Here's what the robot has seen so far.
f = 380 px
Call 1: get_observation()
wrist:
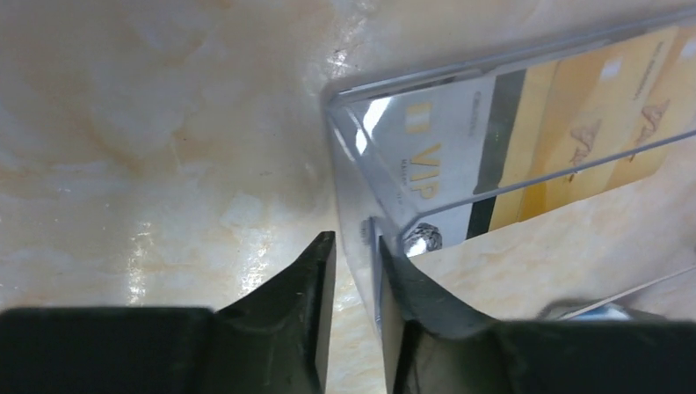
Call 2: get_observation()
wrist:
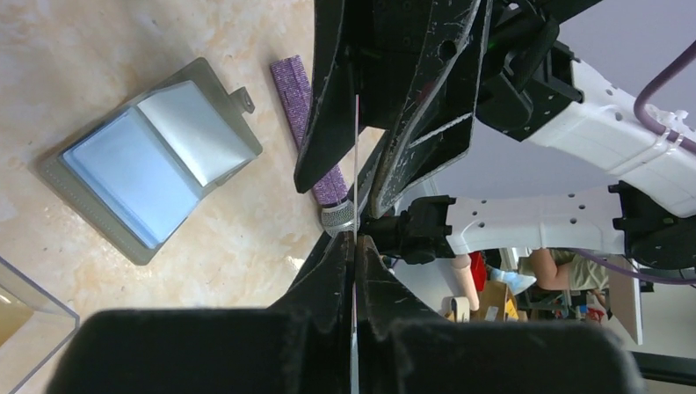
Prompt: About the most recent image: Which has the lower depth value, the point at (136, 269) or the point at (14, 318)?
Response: point at (14, 318)

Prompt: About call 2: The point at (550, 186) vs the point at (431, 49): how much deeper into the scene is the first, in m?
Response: 0.602

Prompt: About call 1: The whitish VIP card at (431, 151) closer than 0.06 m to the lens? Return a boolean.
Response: false

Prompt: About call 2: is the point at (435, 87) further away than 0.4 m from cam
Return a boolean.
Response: false

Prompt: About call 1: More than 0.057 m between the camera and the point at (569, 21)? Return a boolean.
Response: true

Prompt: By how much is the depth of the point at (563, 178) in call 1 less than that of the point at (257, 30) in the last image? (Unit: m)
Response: 0.245

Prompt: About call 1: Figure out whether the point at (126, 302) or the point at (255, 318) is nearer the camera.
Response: point at (255, 318)

